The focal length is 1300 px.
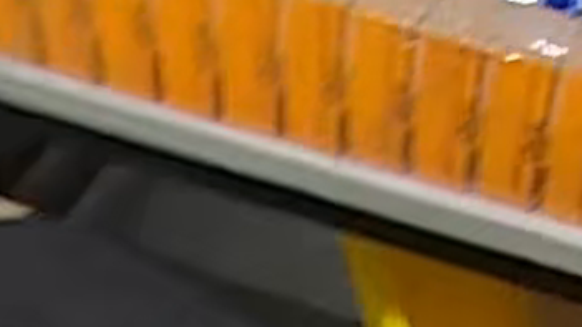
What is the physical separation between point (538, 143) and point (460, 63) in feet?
0.198

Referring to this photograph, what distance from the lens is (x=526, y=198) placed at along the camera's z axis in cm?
72.6

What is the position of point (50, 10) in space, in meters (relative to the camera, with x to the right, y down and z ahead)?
(-0.134, -0.086, 0.759)

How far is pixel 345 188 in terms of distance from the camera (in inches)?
30.40

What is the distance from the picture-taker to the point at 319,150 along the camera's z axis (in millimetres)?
762

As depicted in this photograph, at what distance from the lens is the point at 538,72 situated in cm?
66.0

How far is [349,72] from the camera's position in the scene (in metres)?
0.713

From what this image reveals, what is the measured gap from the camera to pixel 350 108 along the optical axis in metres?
0.733

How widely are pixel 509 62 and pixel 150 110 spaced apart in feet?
0.765

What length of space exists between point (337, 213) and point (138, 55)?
0.148 m

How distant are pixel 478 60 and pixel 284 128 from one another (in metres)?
0.139

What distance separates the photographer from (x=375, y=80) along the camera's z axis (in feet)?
2.331

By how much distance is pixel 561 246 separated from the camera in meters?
0.738

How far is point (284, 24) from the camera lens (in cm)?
70.5

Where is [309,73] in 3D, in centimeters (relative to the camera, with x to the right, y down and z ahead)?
(1.0, -4.9, 72.3)

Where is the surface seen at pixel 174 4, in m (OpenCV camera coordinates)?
(-0.064, -0.089, 0.740)

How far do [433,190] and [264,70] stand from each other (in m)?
0.119

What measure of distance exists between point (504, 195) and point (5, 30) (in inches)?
11.91
